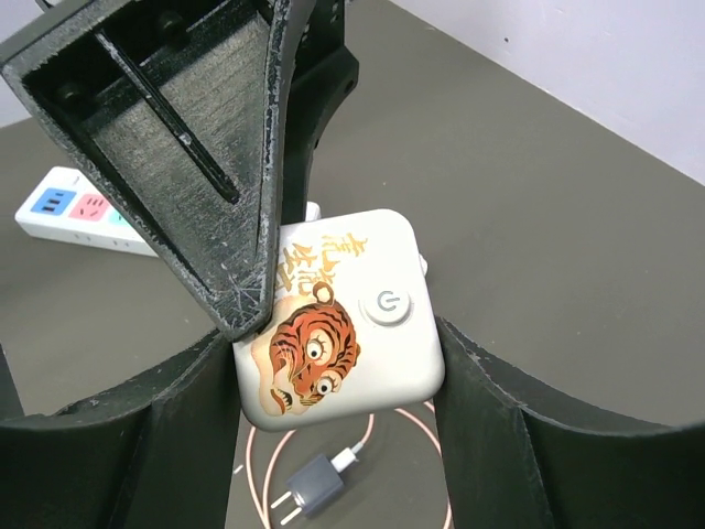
> How far the fingers are from the white power strip at pixel <64, 209> (cm)? Number only.
41.3
